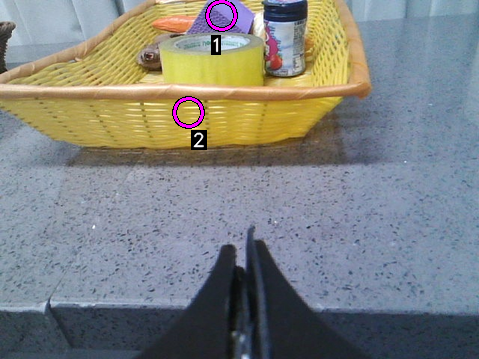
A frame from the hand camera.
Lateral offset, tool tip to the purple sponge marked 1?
1 inch to the left
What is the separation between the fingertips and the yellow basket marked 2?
7 inches
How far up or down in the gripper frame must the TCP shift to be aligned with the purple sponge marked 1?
4 inches up
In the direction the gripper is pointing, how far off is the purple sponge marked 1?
15 inches
